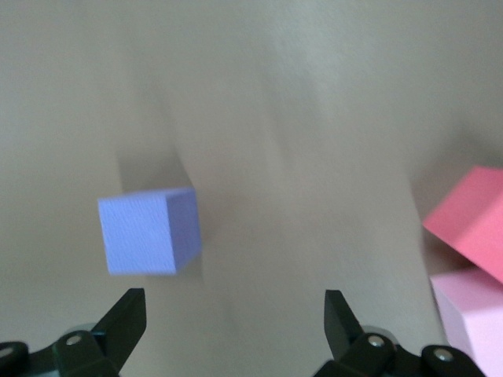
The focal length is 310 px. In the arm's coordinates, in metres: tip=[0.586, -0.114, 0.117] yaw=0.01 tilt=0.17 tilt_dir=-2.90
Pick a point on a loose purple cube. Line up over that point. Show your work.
Loose purple cube: at (149, 231)
Going straight down, the gripper lands at: (264, 241)
Offset right in the image ≈ -0.083 m
Offset up in the image ≈ 0.024 m
Image right, in the arm's axes = (cos(yaw), sin(yaw)) = (cos(0.01), sin(0.01)) = (1.000, 0.010)
Image up, in the arm's axes = (-sin(yaw), cos(yaw)) = (-0.010, 1.000)
Move = offset right * image right + offset up * image up = -0.083 * (1.000, 0.010) + 0.024 * (-0.010, 1.000) = (-0.083, 0.023) m
Goal = tip + move = (0.586, -0.114) + (-0.083, 0.023) = (0.503, -0.091) m
Distance to move = sqrt((-0.083)^2 + 0.023^2) = 0.086 m
Lined up before moving (within 0.02 m)? 0.086 >= 0.02, so no
